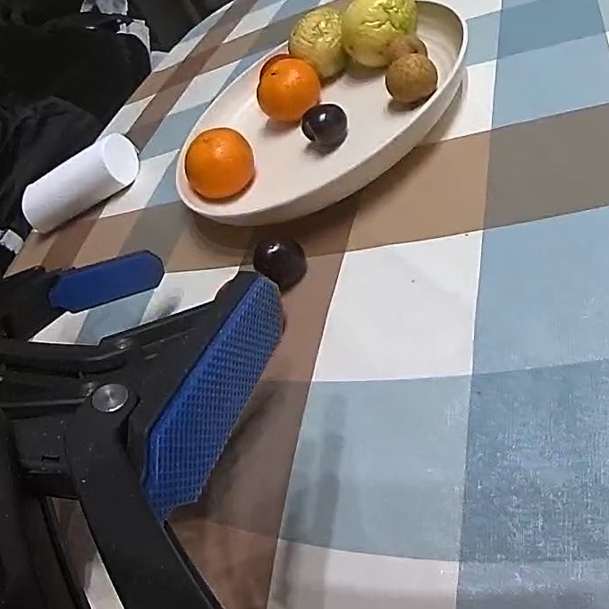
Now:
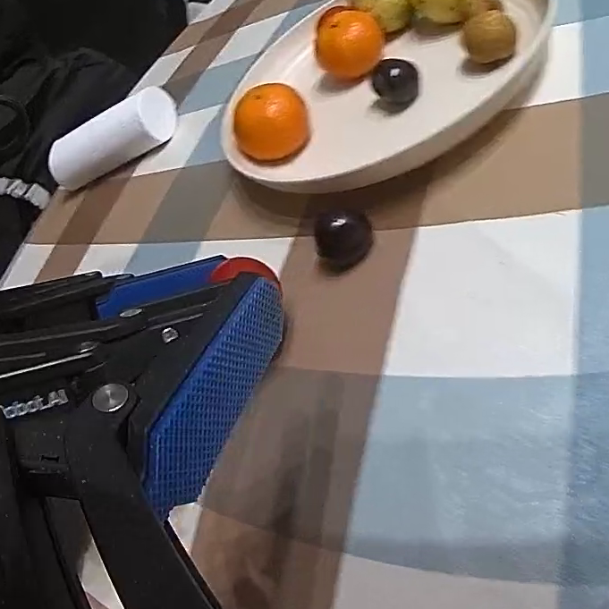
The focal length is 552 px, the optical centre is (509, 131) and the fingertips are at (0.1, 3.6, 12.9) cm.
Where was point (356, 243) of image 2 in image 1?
[290, 268]
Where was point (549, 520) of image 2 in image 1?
[454, 503]
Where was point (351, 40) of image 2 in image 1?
[289, 86]
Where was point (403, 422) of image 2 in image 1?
[330, 421]
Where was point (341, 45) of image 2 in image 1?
[280, 91]
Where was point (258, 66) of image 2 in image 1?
[209, 113]
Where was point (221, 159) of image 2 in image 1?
[176, 199]
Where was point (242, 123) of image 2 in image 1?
[193, 165]
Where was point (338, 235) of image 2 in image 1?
[274, 262]
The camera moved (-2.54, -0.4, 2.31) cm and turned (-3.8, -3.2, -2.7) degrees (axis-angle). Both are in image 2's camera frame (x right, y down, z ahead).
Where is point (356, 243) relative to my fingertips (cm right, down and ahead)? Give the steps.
Same point in image 1: (290, 268)
Lens distortion: too large to triangulate
Depth ≈ 20.9 cm
Right of the camera ≈ -6.0 cm
Down from the camera ≈ 4.4 cm
From the fingertips = (right, down, depth) − fingertips = (-6.0, 4.4, 20.9) − (0.1, 3.6, 12.9) = (-6.1, 0.8, 8.0) cm
Between the fingers? no
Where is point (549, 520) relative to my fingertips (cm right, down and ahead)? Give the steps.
Same point in image 1: (454, 503)
Lens distortion: too large to triangulate
Depth ≈ 12.2 cm
Right of the camera ≈ 1.1 cm
Down from the camera ≈ 10.5 cm
From the fingertips = (right, down, depth) − fingertips = (1.1, 10.5, 12.2) − (0.1, 3.6, 12.9) = (1.0, 6.9, -0.7) cm
Between the fingers? no
